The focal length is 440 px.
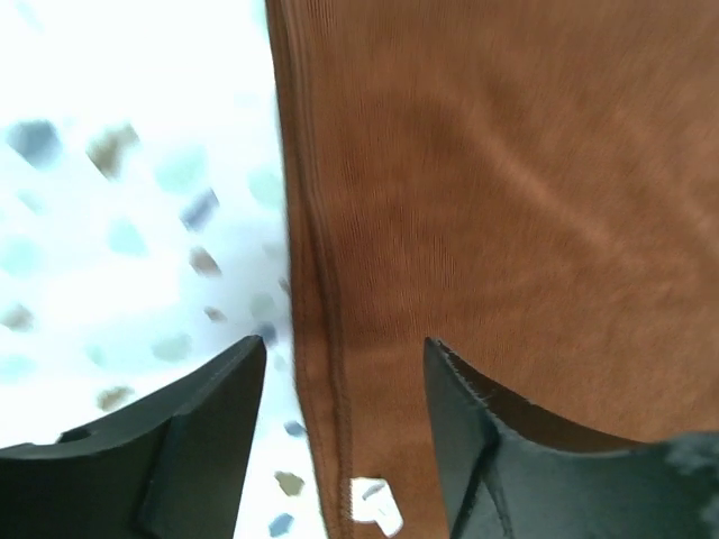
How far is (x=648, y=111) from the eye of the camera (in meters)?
0.19

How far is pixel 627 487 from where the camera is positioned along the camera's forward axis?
1.64 inches

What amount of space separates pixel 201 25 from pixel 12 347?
0.13 m

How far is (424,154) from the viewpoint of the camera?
0.17 meters

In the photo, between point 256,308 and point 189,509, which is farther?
point 256,308

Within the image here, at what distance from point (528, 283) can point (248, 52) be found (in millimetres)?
151

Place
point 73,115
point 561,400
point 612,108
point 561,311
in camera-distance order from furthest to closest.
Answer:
point 561,400 > point 561,311 > point 612,108 > point 73,115

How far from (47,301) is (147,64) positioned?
0.297 feet

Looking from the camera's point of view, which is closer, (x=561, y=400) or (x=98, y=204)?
(x=98, y=204)

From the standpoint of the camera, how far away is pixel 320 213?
0.17 m

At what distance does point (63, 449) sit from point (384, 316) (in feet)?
0.46

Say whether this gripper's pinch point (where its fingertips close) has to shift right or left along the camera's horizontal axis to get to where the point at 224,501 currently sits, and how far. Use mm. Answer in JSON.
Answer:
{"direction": "left", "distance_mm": 26}

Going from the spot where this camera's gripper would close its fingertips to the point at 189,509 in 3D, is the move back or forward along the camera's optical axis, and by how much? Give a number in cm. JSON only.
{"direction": "back", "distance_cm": 6.5}

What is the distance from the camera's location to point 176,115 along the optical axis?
0.488 feet

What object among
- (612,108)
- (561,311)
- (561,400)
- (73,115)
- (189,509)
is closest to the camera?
(189,509)

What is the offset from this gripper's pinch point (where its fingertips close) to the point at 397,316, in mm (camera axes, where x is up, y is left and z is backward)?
(6, -21, -43)

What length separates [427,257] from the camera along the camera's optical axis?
0.602ft

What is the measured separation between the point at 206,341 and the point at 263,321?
2.4 centimetres

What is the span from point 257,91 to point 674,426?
0.31 meters

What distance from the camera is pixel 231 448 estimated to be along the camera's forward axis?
0.359 feet

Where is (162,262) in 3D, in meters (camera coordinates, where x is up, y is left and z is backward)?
(0.004, 0.076, -0.162)

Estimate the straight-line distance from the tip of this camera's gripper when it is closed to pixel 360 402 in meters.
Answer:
0.06

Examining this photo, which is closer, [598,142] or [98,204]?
[98,204]

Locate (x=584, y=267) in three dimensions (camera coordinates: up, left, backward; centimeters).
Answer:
(0.3, -10.5, -21.0)

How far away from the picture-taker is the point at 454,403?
3.92 inches

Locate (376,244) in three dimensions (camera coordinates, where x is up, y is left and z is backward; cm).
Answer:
(1.2, -0.4, -17.6)

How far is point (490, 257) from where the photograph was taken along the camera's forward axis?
193 mm
